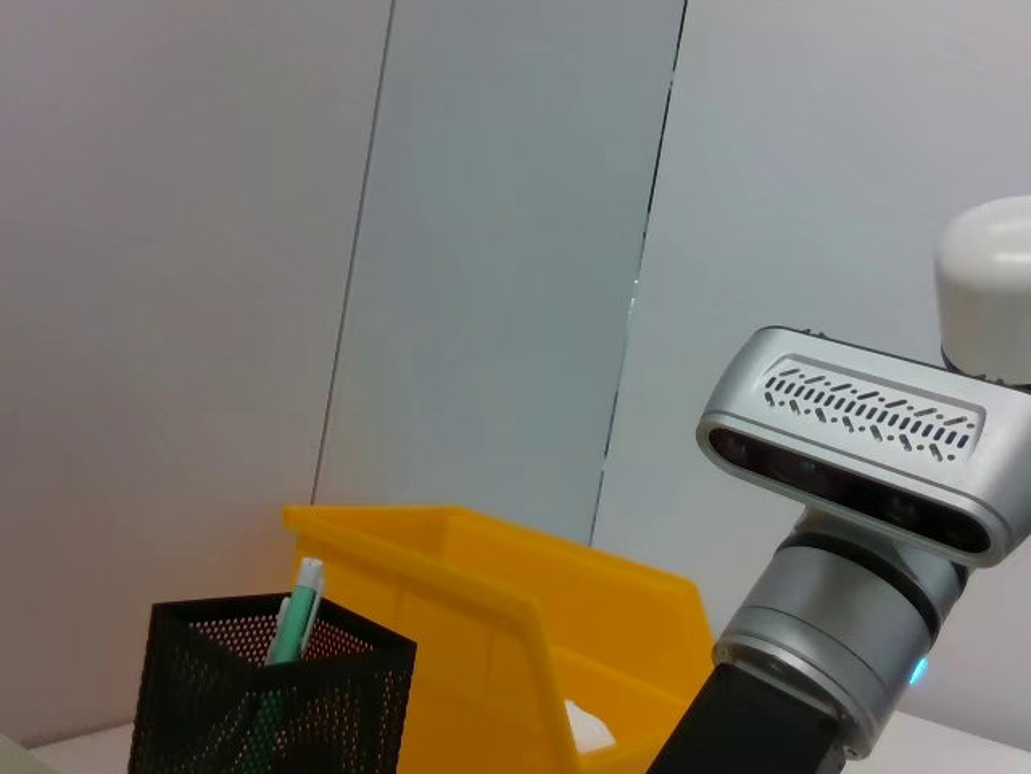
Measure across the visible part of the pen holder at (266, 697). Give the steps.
Actual size ≈ 9.8 cm
Opposite edges: (142, 684), (409, 684)
Size in pixels = 409 - 142 = 267 px
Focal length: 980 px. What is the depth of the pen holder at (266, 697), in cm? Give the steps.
Distance = focal length * actual size / size in pixels = 980 * 9.8 / 267 = 36.0 cm
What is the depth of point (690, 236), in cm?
93.5
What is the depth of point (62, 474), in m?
0.470
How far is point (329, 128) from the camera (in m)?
0.577
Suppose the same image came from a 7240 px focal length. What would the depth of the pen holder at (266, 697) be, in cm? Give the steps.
Distance = focal length * actual size / size in pixels = 7240 * 9.8 / 267 = 265.7 cm
